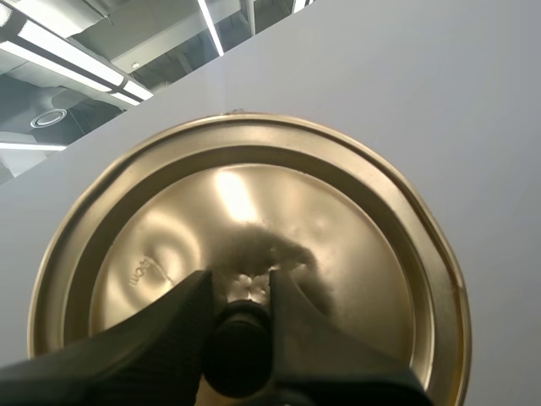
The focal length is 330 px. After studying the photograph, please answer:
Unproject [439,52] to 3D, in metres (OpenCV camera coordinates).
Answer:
(0.178, -0.164, 0.357)

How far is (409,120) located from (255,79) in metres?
0.17

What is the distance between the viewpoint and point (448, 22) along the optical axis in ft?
1.19

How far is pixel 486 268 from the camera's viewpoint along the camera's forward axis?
317mm

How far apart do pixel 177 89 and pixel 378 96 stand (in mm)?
223

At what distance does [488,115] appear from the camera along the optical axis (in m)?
0.34

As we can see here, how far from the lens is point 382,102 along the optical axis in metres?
0.35

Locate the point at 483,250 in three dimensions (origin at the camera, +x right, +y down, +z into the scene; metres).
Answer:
(0.204, 0.048, 0.321)

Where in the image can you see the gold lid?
(338, 212)

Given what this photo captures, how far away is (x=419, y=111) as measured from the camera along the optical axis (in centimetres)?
34.6

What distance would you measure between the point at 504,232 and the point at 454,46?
0.676ft

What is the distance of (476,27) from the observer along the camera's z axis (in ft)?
1.18

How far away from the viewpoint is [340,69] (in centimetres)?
36.1

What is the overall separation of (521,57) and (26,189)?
1.824 feet

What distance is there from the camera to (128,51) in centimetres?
89.9
